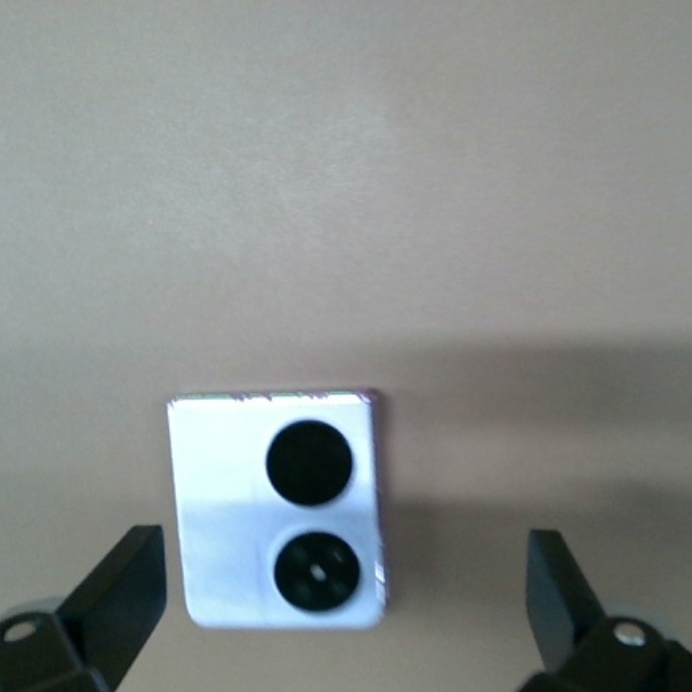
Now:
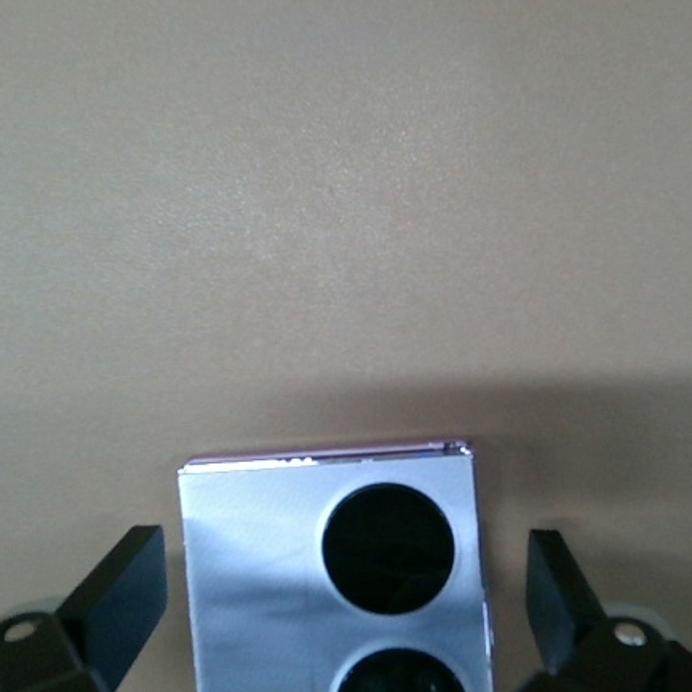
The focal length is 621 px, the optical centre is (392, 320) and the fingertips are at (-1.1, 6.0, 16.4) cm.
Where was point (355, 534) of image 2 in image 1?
[287, 451]
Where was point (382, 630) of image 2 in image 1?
[305, 517]
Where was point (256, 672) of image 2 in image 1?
[220, 545]
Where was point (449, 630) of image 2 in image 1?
[352, 522]
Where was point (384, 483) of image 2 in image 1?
[307, 419]
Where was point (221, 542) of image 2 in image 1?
[197, 456]
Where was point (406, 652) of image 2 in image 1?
[321, 534]
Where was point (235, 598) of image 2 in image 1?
[206, 496]
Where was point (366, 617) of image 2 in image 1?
[294, 508]
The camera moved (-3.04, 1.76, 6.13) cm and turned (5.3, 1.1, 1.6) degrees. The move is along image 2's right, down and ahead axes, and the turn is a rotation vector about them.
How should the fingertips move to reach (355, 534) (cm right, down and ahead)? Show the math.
Same point in image 1: (287, 451)
Lens distortion: small
Without the rotation = (287, 451) rotated by (-5.3, -1.1, -1.6) degrees = (277, 516)
Parallax in x = 277 − 355 = -78 px
Pixels from centre = 277 − 392 = -115 px
Depth = (focal length × move right − pixels from centre × move ahead) / parallax = (621 × (-3.04) − (-115) × 6.13) / (-78) = (-1887.84 − (-704.95)) / (-78) = -1182.89 / (-78) = 15.2 cm
Right of the camera = (x − centre x) × depth / focal length = (355 − 392) × 15.2 / 621 = -0.9 cm
Down from the camera = (y − centre y) × depth / focal length = (534 − 320) × 15.2 / 621 = 5.2 cm
Offset = (right, down, depth) − fingertips = (-0.9, 5.2, 15.2) − (-1.1, 6.0, 16.4) = (0.2, -0.8, -1.2) cm
Between the fingers? yes
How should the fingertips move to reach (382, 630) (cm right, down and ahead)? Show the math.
Same point in image 1: (305, 517)
Lens distortion: small
Without the rotation = (305, 517) rotated by (-5.3, -1.1, -1.6) degrees = (296, 586)
Parallax in x = 296 − 382 = -86 px
Pixels from centre = 296 − 392 = -96 px
Depth = (focal length × move right − pixels from centre × move ahead) / parallax = (621 × (-3.04) − (-96) × 6.13) / (-86) = (-1887.84 − (-588.48)) / (-86) = -1299.36 / (-86) = 15.1 cm
Right of the camera = (x − centre x) × depth / focal length = (382 − 392) × 15.1 / 621 = -0.2 cm
Down from the camera = (y − centre y) × depth / focal length = (630 − 320) × 15.1 / 621 = 7.5 cm
Offset = (right, down, depth) − fingertips = (-0.2, 7.5, 15.1) − (-1.1, 6.0, 16.4) = (0.9, 1.5, -1.3) cm
Between the fingers? maybe
